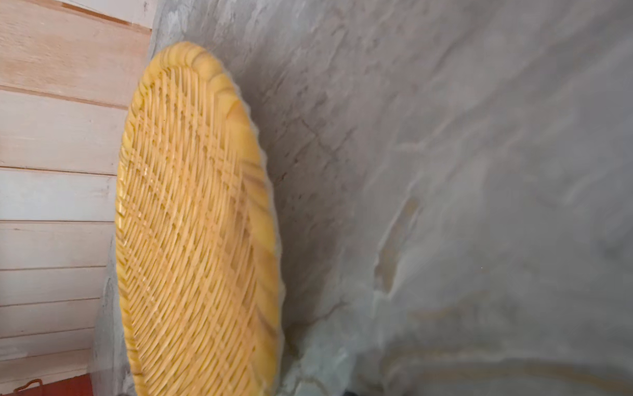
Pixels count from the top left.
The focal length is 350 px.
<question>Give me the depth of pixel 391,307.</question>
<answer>It's 0.092 metres away.</answer>
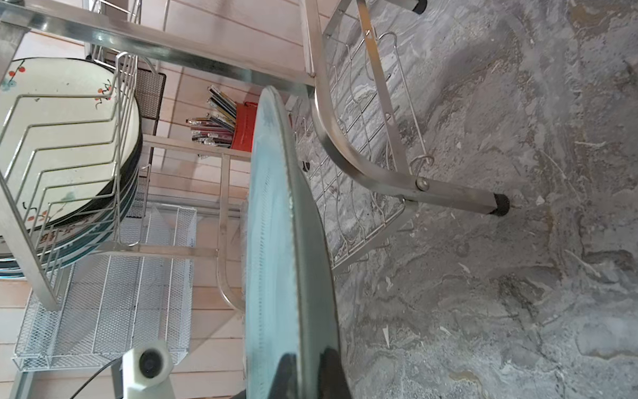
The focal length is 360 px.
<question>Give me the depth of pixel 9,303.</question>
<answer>It's 0.765 metres away.</answer>
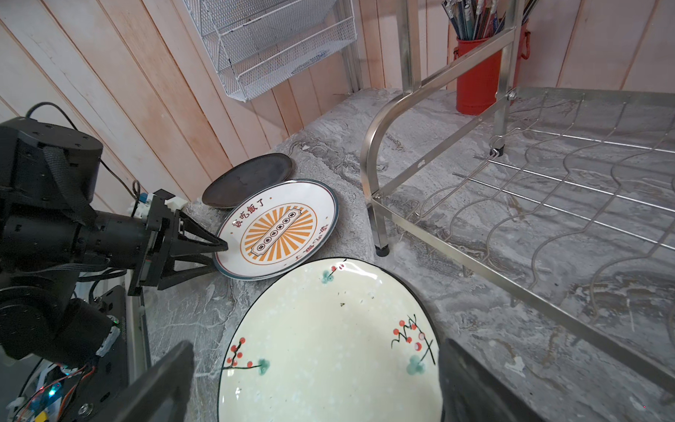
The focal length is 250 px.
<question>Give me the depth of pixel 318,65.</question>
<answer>It's 0.721 metres away.</answer>
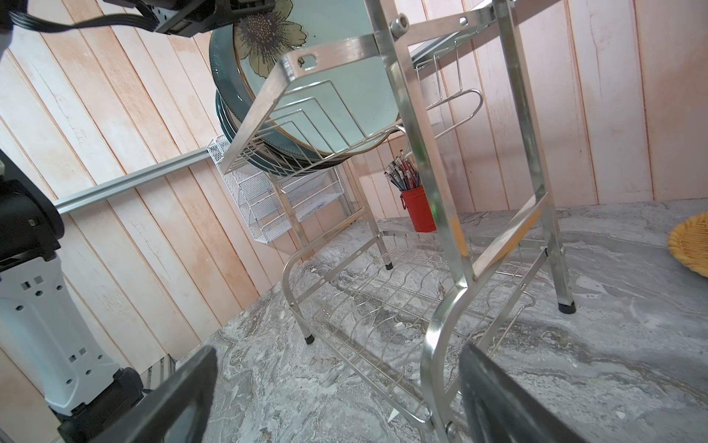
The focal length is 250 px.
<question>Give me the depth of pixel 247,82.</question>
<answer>It's 0.243 metres away.</answer>
